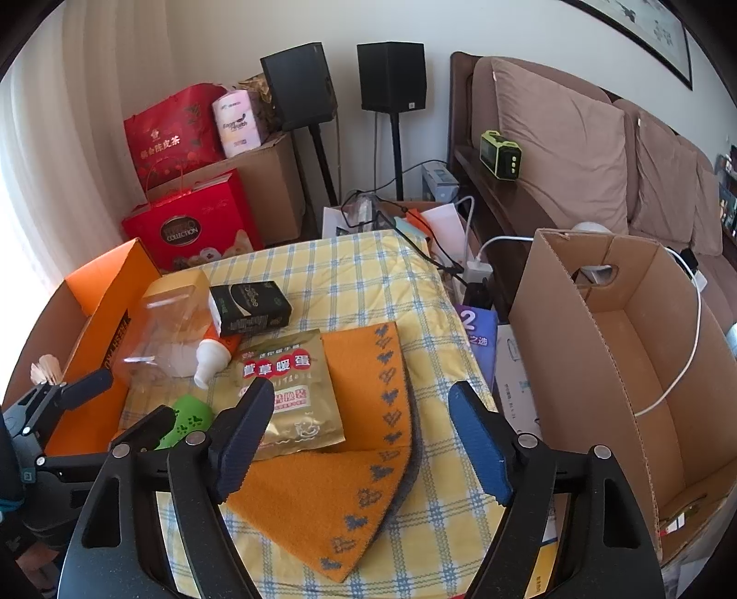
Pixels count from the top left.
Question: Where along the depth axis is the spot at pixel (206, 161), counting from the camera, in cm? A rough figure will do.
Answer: 53 cm.

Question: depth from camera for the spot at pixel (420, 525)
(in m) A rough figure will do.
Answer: 0.14 m.

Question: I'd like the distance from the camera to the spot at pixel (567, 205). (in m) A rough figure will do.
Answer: 0.60 m.

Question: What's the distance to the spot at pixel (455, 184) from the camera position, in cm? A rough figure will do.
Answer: 74 cm.

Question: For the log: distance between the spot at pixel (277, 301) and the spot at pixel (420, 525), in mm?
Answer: 229 mm.

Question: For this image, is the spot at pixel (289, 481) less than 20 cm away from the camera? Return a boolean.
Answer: True

